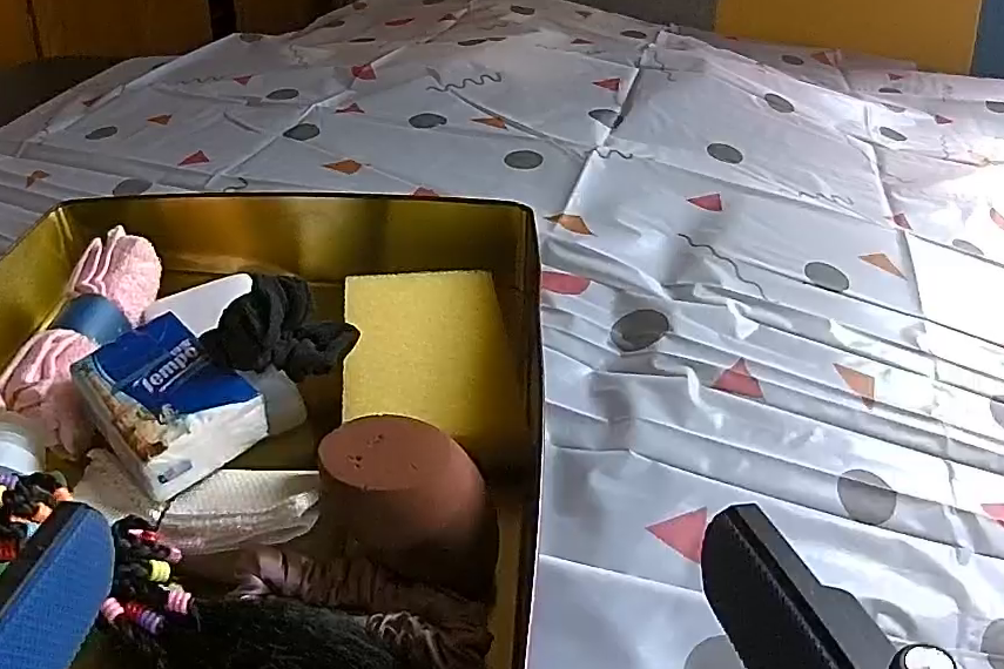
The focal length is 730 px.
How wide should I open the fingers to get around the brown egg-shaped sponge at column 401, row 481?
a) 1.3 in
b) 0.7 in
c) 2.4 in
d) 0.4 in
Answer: c
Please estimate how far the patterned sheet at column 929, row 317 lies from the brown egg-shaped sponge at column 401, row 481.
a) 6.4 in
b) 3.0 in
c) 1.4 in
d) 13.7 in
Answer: d
